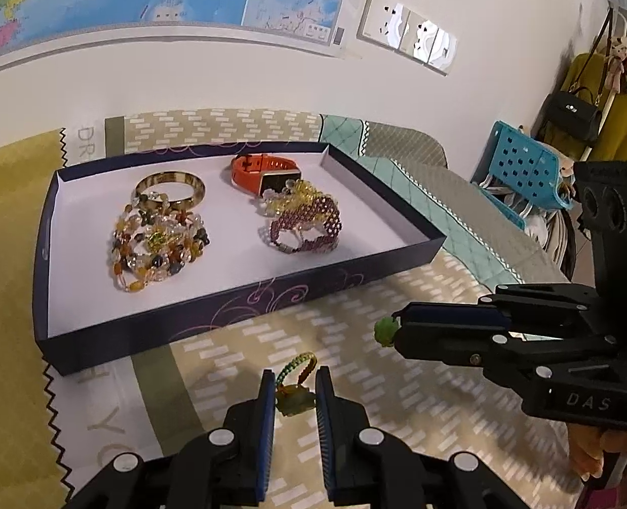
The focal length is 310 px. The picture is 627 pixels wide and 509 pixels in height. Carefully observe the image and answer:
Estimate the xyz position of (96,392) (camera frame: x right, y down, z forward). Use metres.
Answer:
(-0.105, 0.063, 0.112)

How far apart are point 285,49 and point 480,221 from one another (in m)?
0.358

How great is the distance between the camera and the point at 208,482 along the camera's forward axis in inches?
2.13

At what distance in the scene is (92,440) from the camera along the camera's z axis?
94 mm

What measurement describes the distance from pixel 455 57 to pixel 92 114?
0.642 meters

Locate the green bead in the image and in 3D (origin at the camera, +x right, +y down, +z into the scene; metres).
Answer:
(384, 332), at (0.035, 0.038, 0.146)

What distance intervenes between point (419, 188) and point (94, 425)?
1.447 feet

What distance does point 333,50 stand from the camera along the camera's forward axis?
384 millimetres

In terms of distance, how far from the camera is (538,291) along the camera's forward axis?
0.154 m

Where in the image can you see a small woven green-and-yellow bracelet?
(296, 375)

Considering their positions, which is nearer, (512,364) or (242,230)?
(512,364)

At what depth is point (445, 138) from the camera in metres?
0.665

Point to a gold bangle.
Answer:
(170, 189)

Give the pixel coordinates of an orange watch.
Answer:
(264, 168)

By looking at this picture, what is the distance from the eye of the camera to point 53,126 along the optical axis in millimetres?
234

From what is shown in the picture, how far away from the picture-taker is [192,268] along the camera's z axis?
0.190m

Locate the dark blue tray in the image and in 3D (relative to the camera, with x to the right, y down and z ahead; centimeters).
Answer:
(211, 318), at (-5.3, 3.3, 15.3)

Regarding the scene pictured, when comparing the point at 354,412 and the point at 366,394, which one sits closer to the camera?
the point at 354,412

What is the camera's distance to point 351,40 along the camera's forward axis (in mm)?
385

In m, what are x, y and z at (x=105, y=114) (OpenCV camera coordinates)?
(-0.228, -0.172, 0.270)

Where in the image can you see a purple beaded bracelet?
[305, 228]

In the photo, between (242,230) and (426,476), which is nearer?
(426,476)

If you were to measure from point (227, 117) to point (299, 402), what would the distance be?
0.347m
